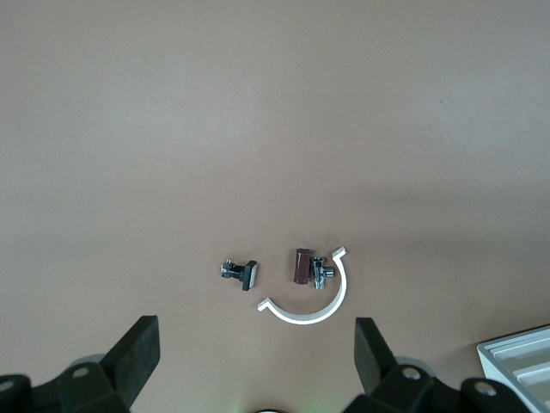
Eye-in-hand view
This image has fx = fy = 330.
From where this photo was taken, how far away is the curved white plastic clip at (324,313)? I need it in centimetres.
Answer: 62.8 centimetres
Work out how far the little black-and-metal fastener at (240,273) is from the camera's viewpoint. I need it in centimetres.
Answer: 62.0 centimetres
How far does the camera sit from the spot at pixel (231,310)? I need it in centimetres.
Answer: 65.6 centimetres
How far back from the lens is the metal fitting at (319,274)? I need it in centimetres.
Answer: 61.2 centimetres
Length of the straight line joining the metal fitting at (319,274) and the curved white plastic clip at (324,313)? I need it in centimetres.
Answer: 8.1 centimetres
